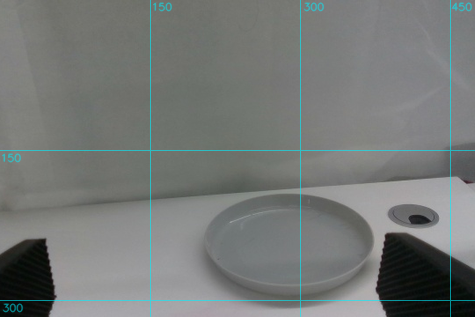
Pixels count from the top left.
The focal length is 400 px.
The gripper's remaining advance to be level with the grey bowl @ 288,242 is 11.8 inches.
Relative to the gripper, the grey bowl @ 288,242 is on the right.
